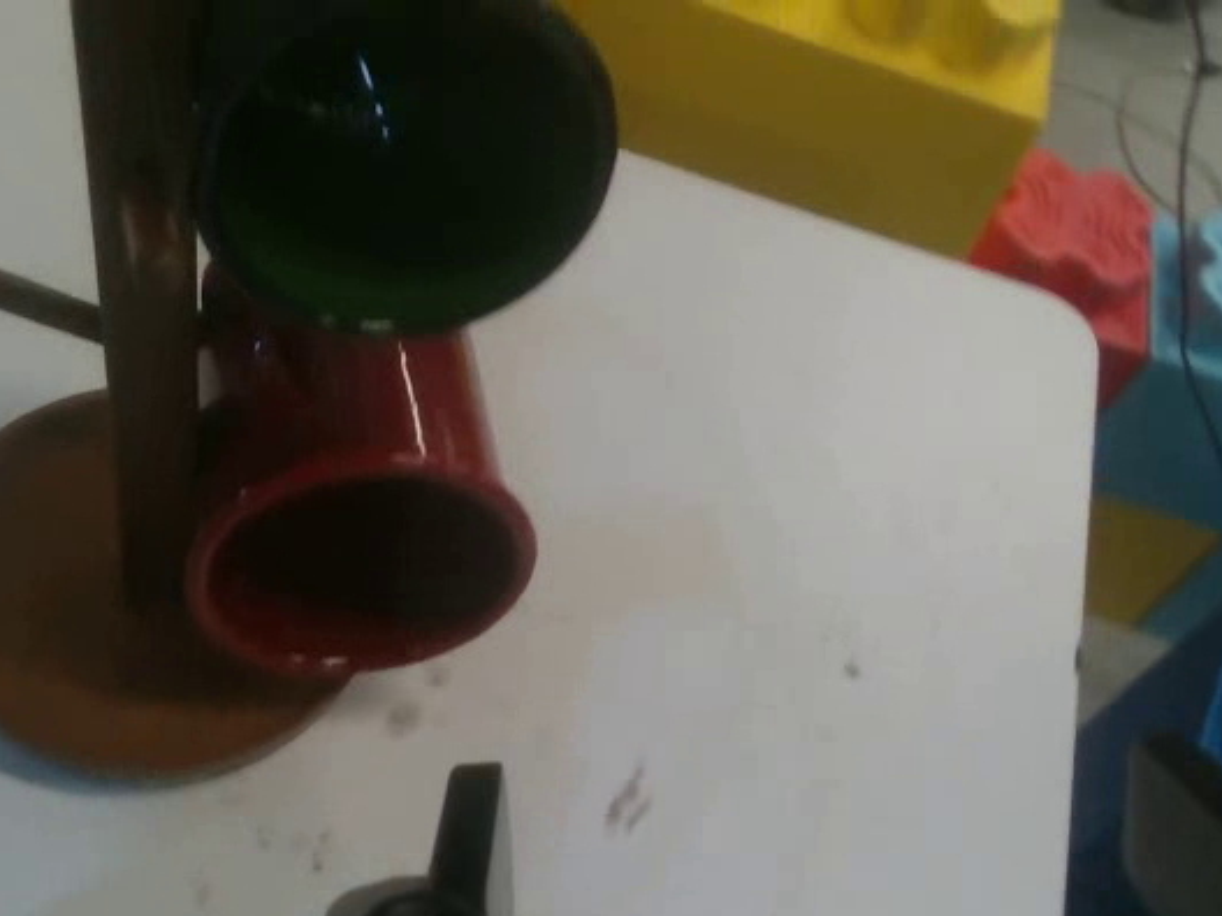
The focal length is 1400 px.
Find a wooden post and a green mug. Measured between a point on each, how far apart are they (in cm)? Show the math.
Wooden post: at (133, 45), depth ≈ 27.9 cm
Green mug: at (406, 163), depth ≈ 34.4 cm
Gap in the image plane ≈ 4.7 cm
Depth gap = 34.4 − 27.9 = 6.5 cm
Distance = √(gap in the image plane² + depth gap²) = √(4.7² + 6.5²) = 8.0 cm
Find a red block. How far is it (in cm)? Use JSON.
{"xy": [1067, 233], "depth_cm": 104.2}
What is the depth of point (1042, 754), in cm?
50.9
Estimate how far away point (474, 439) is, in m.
0.385
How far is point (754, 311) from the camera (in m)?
0.602
